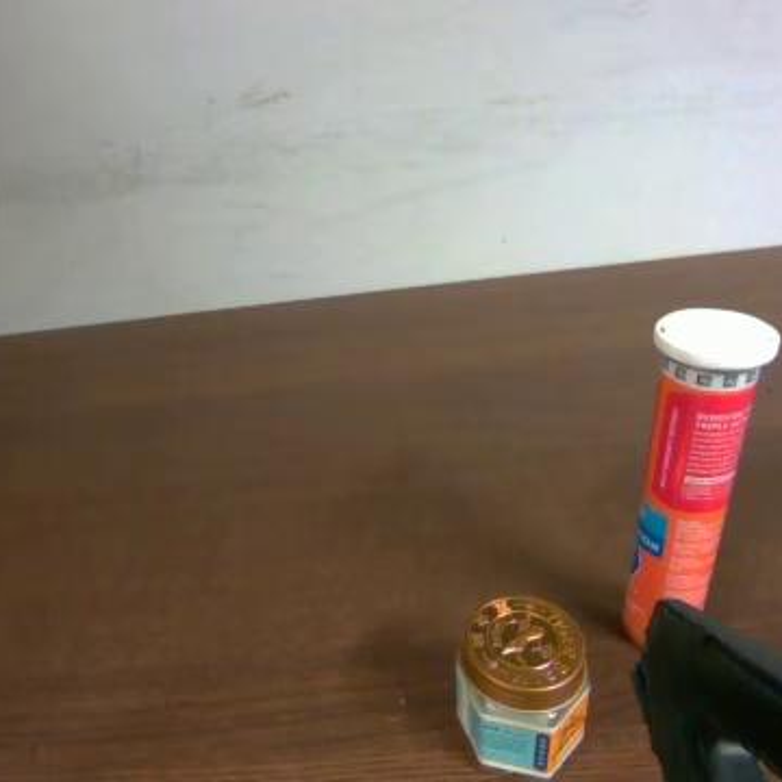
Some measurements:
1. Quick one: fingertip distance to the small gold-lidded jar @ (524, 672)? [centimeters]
15.0 cm
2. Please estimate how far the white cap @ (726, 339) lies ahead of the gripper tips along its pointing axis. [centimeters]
13.4 cm
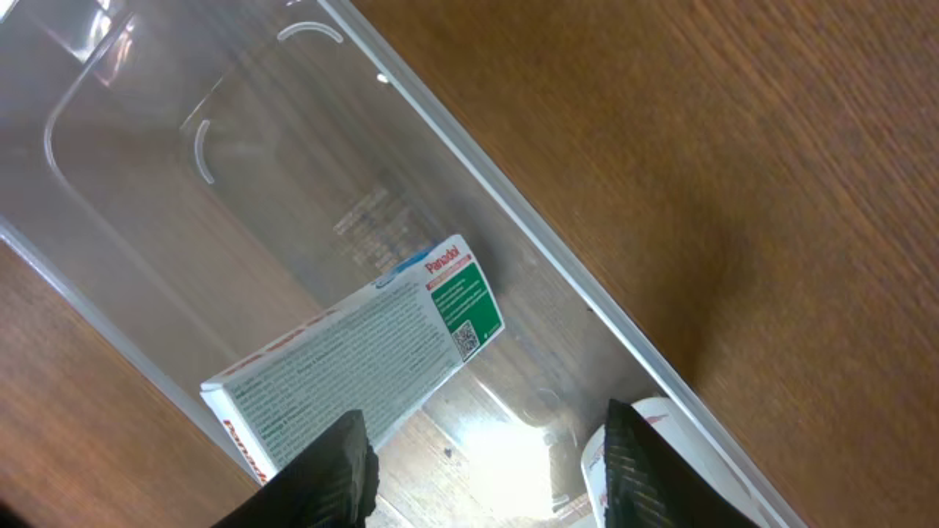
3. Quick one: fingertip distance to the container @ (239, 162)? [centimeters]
20.7 cm
